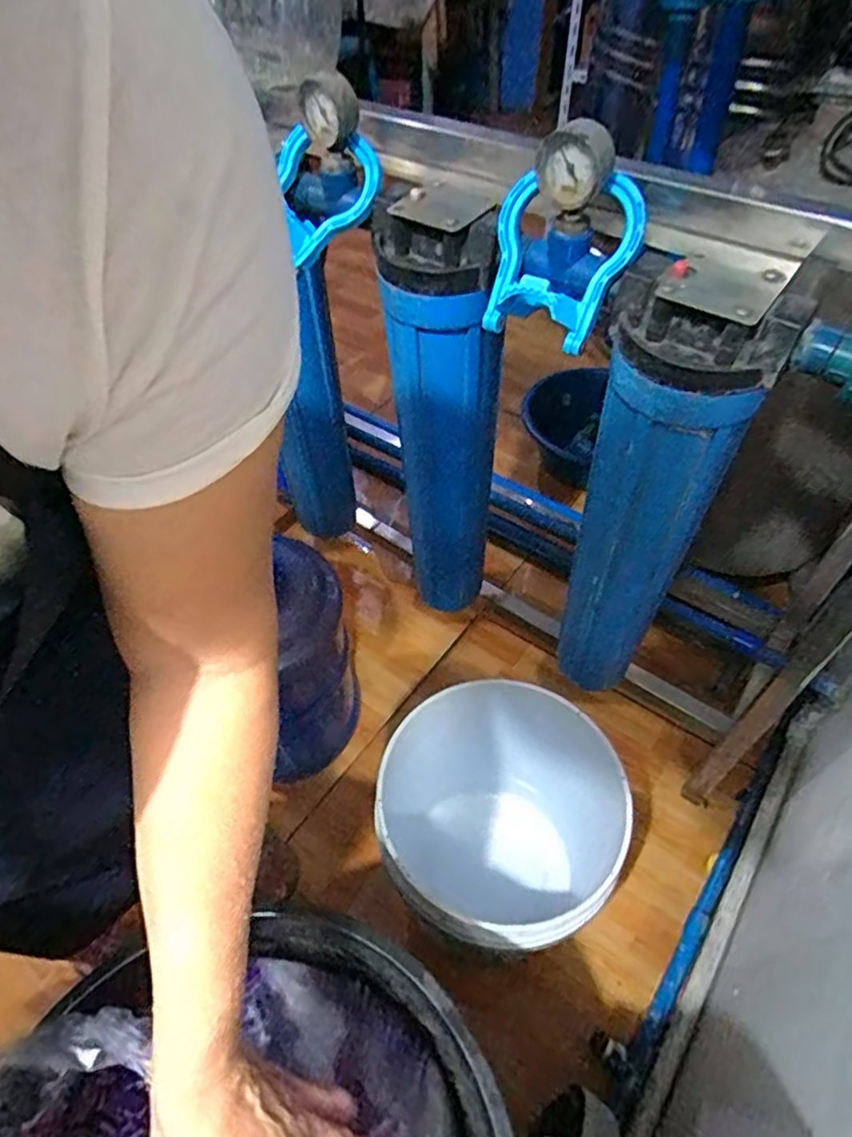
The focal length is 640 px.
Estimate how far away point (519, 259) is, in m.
0.488
